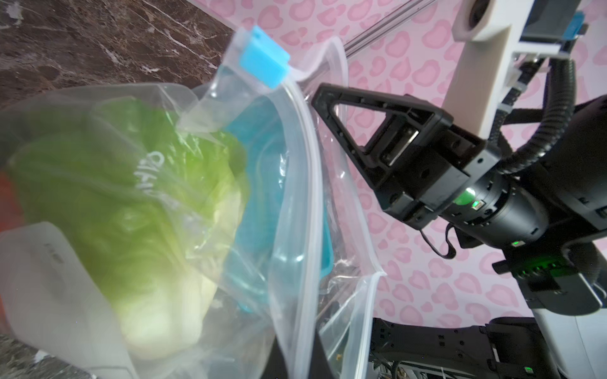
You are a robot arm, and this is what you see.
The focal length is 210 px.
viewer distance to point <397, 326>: 423mm
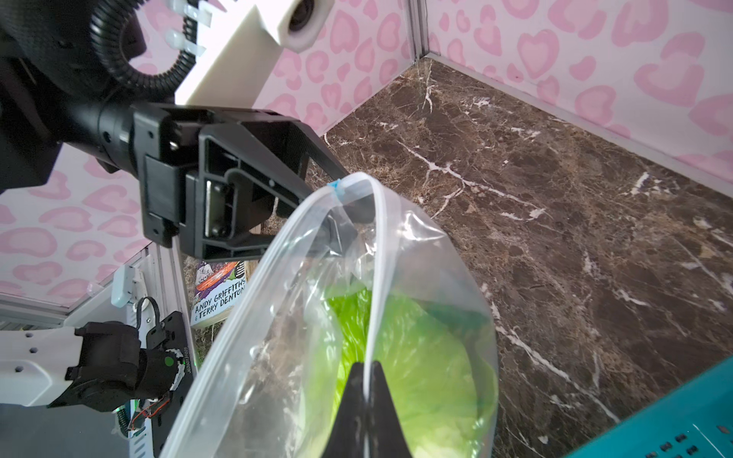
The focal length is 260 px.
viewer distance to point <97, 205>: 504mm
